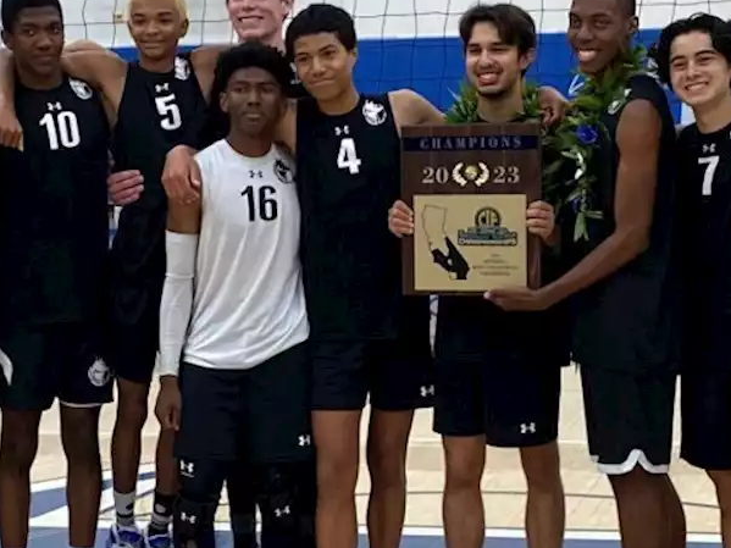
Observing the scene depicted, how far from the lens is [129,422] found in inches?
202

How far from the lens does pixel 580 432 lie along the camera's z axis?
26.8 ft

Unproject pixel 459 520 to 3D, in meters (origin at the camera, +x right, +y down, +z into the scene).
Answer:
(0.26, 0.68, 4.70)

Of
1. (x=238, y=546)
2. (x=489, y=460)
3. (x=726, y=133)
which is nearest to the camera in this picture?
(x=726, y=133)

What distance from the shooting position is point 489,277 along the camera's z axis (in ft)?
14.5

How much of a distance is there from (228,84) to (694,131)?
1.20 m

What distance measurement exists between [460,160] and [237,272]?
651 millimetres

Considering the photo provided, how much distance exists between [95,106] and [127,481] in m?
1.15

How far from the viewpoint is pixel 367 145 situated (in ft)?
14.9

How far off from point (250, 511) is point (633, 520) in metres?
1.31

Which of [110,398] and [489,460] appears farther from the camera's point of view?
[489,460]

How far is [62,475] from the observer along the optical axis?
711 centimetres

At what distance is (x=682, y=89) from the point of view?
4315 millimetres

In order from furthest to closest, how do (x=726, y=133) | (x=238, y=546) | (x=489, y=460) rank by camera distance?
(x=489, y=460) → (x=238, y=546) → (x=726, y=133)

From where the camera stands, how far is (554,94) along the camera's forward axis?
4620mm

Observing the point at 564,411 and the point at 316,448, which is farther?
the point at 564,411

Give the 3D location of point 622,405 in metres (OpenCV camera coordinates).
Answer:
(0.66, 0.34, 4.39)

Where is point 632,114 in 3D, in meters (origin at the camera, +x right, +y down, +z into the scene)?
(0.66, -0.40, 4.34)

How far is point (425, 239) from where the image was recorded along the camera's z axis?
14.6ft

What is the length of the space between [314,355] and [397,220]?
43 cm

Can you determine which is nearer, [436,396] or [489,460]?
[436,396]

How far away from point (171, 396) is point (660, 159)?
1.41 metres

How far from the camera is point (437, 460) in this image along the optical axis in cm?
749
